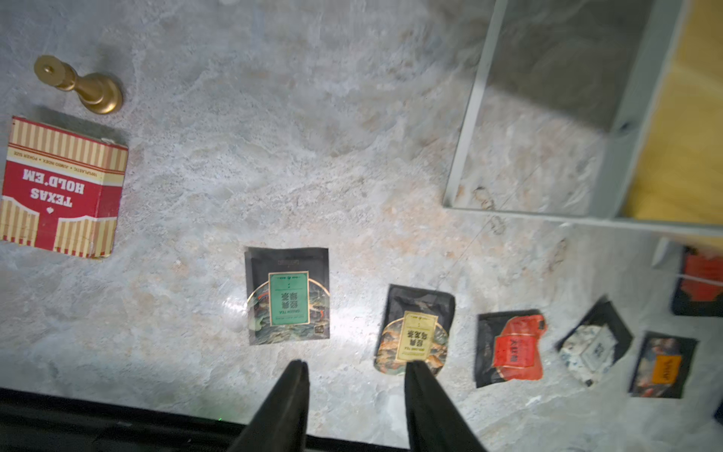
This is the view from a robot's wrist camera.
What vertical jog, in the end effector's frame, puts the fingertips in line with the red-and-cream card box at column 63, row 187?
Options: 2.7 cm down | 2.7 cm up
2.7 cm up
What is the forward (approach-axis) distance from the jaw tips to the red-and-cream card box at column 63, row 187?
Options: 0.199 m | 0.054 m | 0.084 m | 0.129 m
0.129 m
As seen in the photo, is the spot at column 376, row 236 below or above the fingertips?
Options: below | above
above
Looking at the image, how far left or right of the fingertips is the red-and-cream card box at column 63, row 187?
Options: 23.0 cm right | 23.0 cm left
23.0 cm left
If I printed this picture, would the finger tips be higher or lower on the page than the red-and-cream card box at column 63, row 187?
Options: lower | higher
lower
